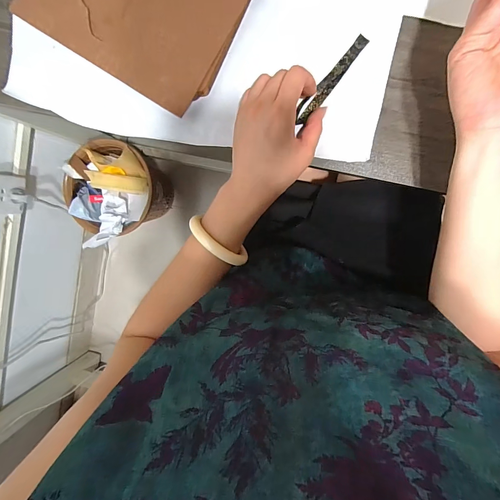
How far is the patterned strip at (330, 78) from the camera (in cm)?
34.0
